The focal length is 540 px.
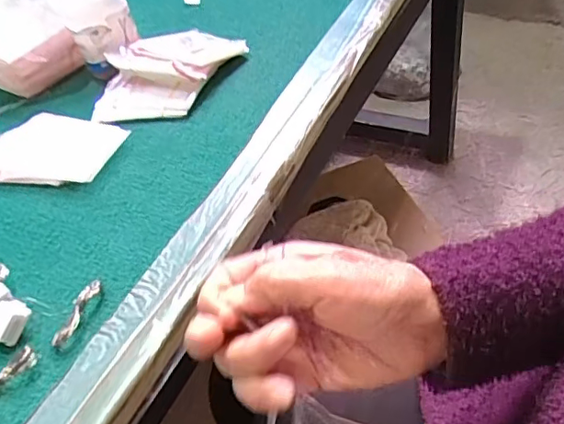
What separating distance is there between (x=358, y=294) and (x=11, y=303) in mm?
279

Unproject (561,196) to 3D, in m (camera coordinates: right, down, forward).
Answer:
(0.641, -0.037, 1.144)

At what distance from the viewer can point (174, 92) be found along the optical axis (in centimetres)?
57.6

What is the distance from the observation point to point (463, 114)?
1.428m

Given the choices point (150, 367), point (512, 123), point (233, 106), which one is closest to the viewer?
point (150, 367)

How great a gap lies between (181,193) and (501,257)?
0.988 ft

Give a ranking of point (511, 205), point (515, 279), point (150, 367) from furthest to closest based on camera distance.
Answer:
point (511, 205)
point (150, 367)
point (515, 279)

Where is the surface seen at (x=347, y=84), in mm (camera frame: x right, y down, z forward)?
(74, -141, 590)

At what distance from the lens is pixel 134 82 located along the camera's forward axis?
1.941 ft

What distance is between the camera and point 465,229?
3.673 feet

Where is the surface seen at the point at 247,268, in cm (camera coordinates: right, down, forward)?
(-1.7, 2.9, 28.2)

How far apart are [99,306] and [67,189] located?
0.143m

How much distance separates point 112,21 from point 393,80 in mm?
987

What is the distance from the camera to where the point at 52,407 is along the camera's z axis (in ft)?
1.210

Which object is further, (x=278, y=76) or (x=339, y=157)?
(x=339, y=157)

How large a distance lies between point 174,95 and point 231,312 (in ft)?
1.178

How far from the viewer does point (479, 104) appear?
4.696ft

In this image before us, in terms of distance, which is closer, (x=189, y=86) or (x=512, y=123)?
(x=189, y=86)

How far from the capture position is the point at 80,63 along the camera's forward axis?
629mm

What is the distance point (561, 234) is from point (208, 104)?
0.390 metres

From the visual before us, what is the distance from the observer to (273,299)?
0.856 ft

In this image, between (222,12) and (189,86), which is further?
(222,12)

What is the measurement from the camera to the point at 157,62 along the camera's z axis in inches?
23.01
